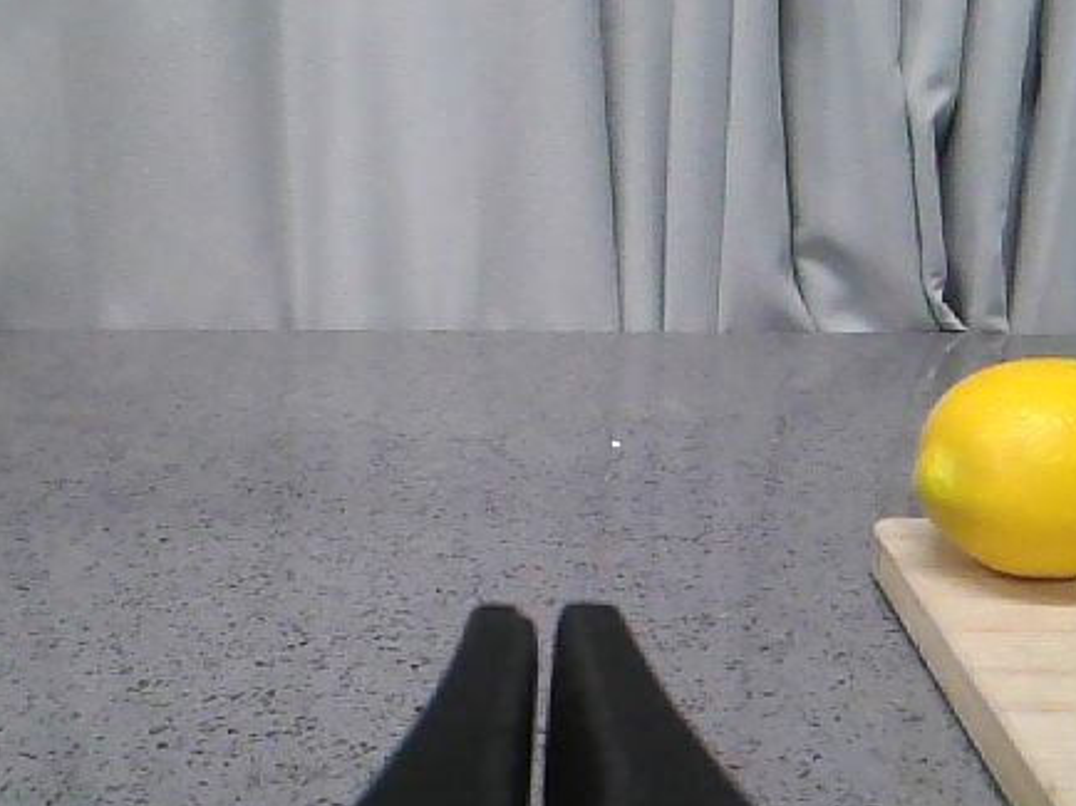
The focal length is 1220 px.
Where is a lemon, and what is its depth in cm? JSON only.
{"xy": [1054, 462], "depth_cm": 34.1}
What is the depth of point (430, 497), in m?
0.48
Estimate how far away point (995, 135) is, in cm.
69.7
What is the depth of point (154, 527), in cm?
45.1
